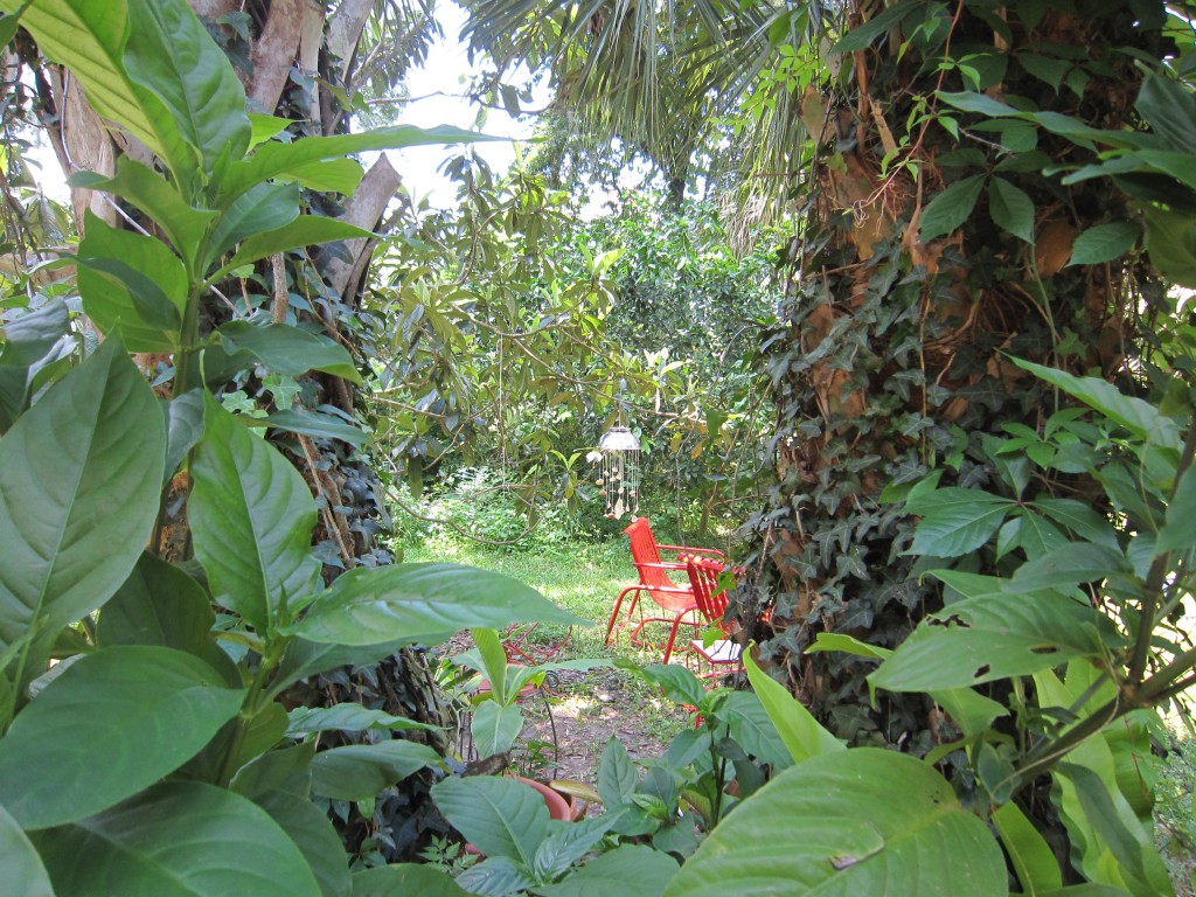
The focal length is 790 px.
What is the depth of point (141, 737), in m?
0.864
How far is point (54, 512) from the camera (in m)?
0.908
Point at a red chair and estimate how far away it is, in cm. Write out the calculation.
Position in the image: (658, 585)
Edges: (647, 519), (662, 661)
Size in pixels = sqrt((662 - 647)**2 + (661 - 519)**2) = 143 px
Actual size ~ 78.3 cm
Depth = focal length * actual size / size in pixels = 790 * 78.3 / 143 = 432.6 cm
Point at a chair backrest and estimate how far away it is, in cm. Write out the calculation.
Position in the image: (655, 568)
Edges: (631, 525), (679, 609)
Size in pixels = sqrt((679 - 631)**2 + (609 - 525)**2) = 97 px
Actual size ~ 53.2 cm
Depth = focal length * actual size / size in pixels = 790 * 53.2 / 97 = 433.3 cm
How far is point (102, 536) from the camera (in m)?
0.906
